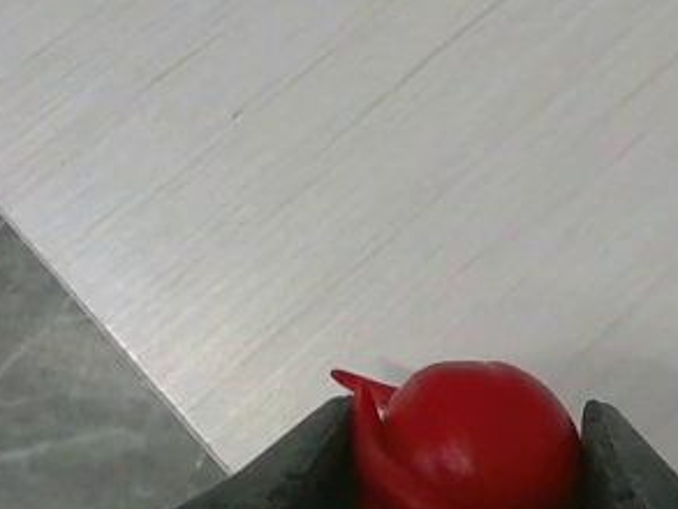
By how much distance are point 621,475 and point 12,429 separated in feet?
1.629

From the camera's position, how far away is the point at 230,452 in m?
0.176

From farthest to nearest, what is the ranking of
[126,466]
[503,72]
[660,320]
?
[126,466] > [503,72] > [660,320]

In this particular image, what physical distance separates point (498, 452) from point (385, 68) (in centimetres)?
10.0

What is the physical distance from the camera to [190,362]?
0.597 ft

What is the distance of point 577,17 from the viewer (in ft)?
0.645

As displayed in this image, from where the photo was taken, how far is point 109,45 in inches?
8.09

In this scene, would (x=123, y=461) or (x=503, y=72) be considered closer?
(x=503, y=72)

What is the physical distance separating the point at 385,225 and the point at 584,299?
4.3 cm

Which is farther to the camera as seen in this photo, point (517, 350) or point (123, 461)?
point (123, 461)

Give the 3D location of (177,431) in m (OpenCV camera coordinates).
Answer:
(-0.090, 0.100, 0.532)

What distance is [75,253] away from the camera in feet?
0.629

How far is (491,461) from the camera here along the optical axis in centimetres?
12.3

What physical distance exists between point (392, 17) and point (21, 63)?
0.255 feet

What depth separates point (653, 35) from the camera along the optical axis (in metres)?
0.193

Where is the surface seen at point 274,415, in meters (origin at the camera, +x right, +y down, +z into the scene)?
(-0.012, 0.031, 0.177)

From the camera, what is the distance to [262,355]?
18.1cm

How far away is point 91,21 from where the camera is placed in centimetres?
20.7

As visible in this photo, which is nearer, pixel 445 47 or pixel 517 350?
pixel 517 350

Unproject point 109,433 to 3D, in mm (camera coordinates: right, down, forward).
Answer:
(-127, 102, 536)

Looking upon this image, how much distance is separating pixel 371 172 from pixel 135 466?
38.4cm

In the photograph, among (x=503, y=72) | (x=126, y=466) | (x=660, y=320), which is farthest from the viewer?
(x=126, y=466)

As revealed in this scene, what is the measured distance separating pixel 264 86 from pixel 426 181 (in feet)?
0.131
